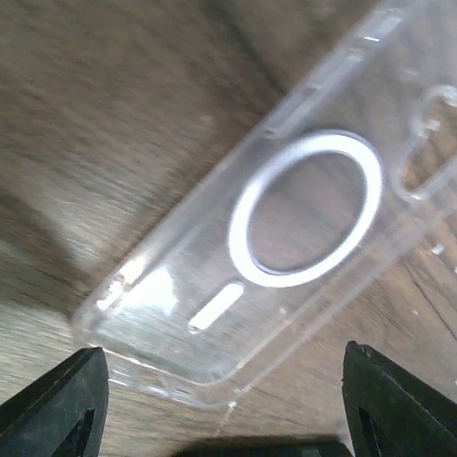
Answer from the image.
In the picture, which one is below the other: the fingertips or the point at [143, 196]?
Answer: The fingertips
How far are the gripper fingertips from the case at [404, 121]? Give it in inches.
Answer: About 3.6 inches
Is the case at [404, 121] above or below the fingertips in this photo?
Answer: Above
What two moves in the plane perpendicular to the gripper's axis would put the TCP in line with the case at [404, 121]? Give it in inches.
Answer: Right by 2.2 inches, then up by 2.1 inches
